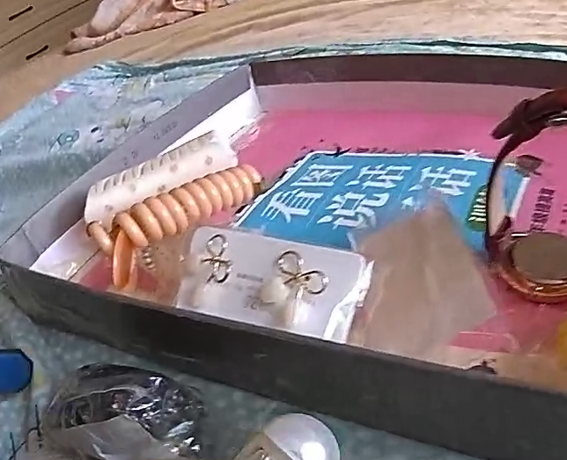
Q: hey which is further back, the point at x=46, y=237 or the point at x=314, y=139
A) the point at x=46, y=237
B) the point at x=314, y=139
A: B)
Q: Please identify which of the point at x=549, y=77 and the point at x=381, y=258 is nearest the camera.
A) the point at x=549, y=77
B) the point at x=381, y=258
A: B)
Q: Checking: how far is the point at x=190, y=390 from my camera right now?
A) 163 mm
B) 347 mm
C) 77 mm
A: A)
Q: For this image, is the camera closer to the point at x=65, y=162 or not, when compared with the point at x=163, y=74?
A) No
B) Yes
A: B)
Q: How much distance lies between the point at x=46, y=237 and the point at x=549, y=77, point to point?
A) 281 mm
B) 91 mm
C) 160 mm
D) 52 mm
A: A)
